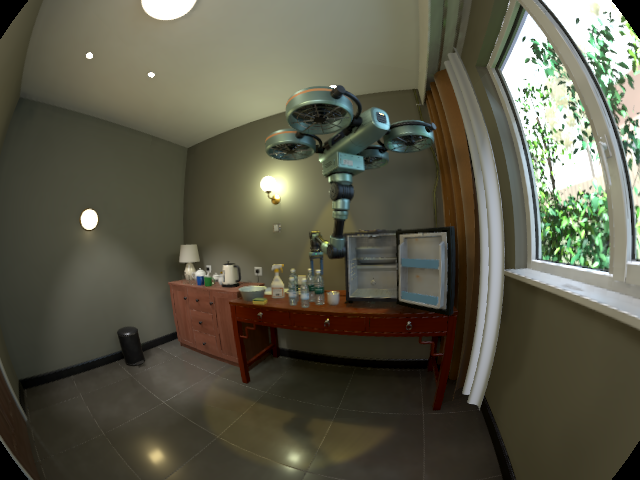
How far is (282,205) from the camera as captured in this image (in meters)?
2.152

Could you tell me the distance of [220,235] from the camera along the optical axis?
242.7cm

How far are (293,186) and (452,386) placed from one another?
225.9cm

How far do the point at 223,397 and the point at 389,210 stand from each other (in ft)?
6.710

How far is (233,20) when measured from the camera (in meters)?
0.875

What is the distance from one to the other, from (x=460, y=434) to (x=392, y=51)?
263.9 centimetres

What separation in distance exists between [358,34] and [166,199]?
107.07 inches

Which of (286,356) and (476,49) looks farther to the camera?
(286,356)

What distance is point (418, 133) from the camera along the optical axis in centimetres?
83.5

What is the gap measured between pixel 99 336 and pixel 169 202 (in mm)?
1839

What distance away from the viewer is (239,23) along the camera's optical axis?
91.3 cm

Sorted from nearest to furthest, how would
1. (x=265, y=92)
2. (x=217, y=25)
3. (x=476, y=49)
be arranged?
(x=476, y=49)
(x=217, y=25)
(x=265, y=92)

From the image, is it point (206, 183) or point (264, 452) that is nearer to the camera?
point (264, 452)

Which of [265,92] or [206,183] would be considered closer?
[265,92]

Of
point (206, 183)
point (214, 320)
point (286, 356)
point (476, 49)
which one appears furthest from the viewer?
point (206, 183)

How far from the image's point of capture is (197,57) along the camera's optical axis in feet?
3.715

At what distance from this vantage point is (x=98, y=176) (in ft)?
4.854

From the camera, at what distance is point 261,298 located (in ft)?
5.275

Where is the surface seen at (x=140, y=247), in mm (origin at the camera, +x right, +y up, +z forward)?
(-2049, -86, 2034)

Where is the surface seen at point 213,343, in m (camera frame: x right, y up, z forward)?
(-1.067, -1.037, 1.946)

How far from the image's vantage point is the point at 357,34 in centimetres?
109.5

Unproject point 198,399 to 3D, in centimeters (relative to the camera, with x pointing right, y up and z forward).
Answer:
(-94.8, -124.5, 129.1)

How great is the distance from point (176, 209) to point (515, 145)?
3431 millimetres
